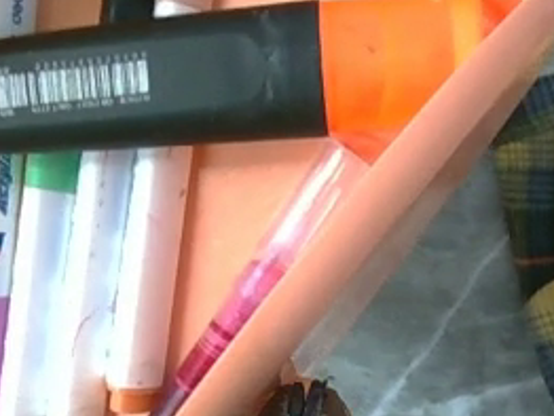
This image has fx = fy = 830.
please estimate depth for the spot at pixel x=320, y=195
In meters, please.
0.181 meters
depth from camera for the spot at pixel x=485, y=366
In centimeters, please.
34.4 centimeters
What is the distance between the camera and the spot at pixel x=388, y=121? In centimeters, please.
16.3 centimeters
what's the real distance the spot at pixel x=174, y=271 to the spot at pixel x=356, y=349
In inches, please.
7.3 inches
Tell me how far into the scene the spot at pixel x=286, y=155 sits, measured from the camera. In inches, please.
7.4 inches
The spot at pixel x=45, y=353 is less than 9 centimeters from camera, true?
No
